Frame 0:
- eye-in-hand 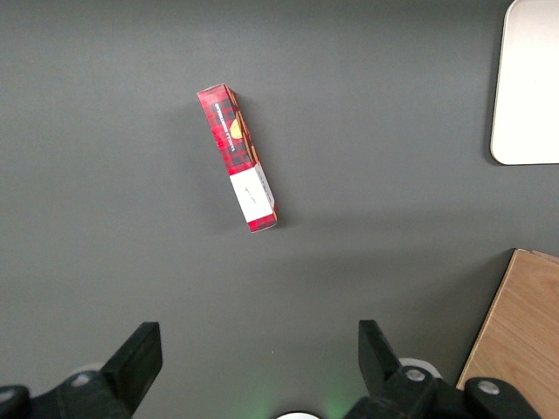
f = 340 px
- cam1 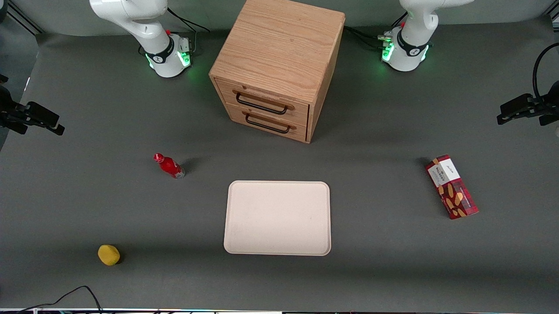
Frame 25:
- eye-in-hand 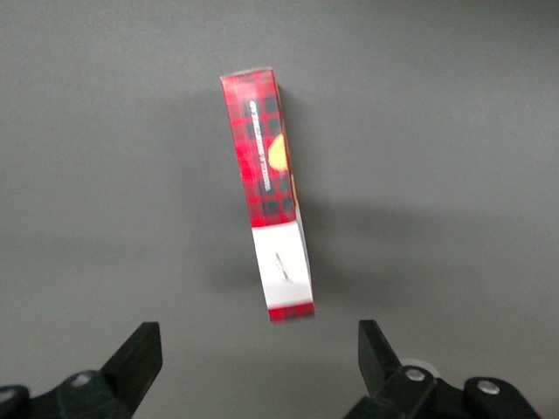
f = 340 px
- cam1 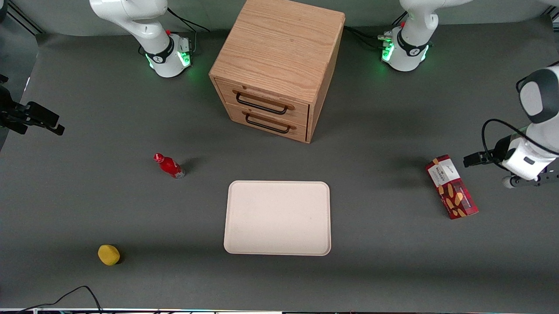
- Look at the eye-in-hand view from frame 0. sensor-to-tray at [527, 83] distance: 56.0 centimeters
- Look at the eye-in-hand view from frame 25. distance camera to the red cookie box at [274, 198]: 28.1 centimeters
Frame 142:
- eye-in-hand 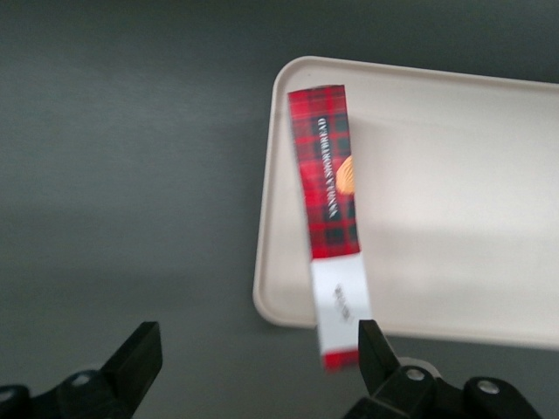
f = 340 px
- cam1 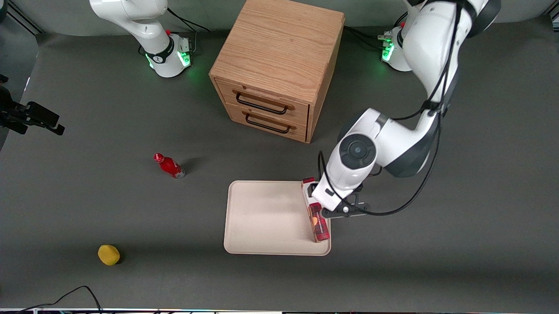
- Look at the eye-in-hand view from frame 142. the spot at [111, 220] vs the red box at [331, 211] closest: the red box at [331, 211]
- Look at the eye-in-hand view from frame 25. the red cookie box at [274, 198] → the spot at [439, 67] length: 22.4 centimeters
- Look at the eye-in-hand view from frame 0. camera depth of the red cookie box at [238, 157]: 49.6 centimeters
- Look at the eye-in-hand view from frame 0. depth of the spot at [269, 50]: 54.6 centimeters
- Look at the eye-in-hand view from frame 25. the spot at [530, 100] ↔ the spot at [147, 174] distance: 41.1 centimeters
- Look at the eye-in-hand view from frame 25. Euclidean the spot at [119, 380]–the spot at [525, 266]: 43.5 centimeters
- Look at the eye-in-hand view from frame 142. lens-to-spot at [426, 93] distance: 33.2 centimeters
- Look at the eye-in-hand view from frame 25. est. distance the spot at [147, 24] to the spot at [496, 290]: 48.1 centimeters
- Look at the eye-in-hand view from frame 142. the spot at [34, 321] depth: 35.4 centimeters
